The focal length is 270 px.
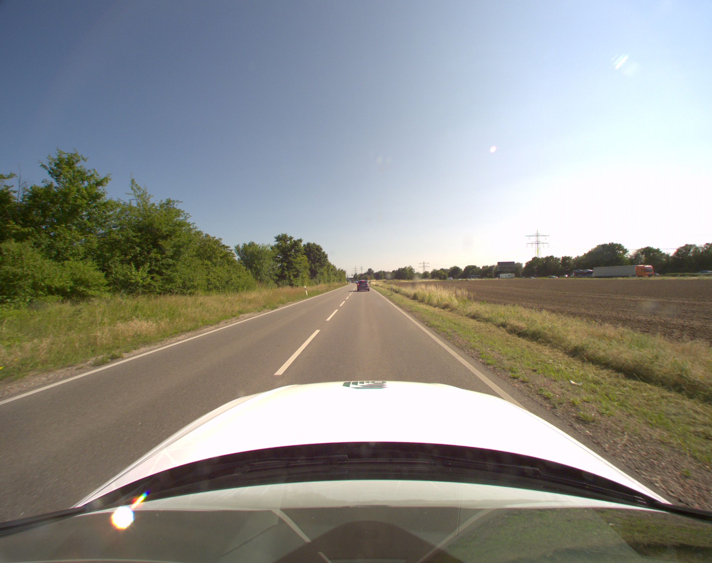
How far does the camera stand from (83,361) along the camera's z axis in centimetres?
525

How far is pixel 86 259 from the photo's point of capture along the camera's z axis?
10054 millimetres

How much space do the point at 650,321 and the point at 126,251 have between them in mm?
21995

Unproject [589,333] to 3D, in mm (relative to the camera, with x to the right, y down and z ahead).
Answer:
(5755, 1344, 6724)

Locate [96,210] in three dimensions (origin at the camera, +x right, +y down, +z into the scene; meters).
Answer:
(-10.68, -2.76, 10.74)

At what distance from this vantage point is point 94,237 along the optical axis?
34.6 feet

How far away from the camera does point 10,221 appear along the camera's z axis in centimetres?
875

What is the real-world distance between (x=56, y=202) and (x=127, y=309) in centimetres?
472

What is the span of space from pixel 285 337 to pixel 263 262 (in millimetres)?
23698

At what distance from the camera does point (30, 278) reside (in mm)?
7832

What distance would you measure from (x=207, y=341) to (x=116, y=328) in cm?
269

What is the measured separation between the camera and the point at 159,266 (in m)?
12.3

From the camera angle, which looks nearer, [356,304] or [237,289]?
[356,304]

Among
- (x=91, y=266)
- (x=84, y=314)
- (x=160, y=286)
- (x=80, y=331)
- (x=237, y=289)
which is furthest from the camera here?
(x=237, y=289)

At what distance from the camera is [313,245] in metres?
54.0

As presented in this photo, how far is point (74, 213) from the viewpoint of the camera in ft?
32.3

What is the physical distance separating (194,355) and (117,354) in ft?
5.42

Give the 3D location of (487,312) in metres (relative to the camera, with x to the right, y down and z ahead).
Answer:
(4.90, 1.22, 10.31)

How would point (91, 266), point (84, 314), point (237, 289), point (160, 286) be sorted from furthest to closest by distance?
1. point (237, 289)
2. point (160, 286)
3. point (91, 266)
4. point (84, 314)

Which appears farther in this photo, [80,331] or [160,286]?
[160,286]

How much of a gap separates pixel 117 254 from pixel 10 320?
442 centimetres

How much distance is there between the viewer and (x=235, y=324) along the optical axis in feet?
31.3

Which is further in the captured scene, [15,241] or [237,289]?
[237,289]
